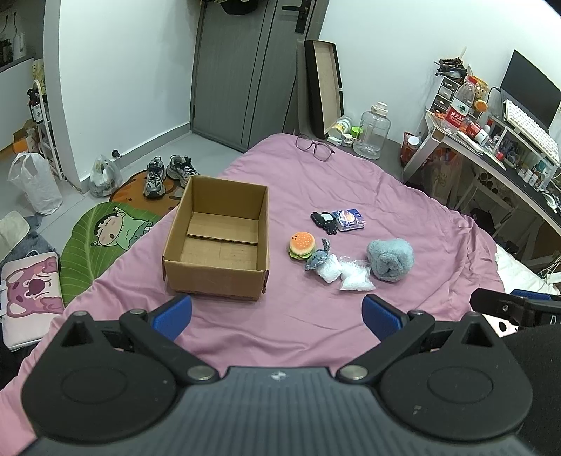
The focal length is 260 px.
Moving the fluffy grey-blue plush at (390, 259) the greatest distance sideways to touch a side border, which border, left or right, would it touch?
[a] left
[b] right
[a] left
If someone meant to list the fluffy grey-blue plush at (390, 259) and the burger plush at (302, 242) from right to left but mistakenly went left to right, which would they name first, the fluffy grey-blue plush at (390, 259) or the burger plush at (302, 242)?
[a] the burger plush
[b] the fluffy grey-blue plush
[a] the burger plush
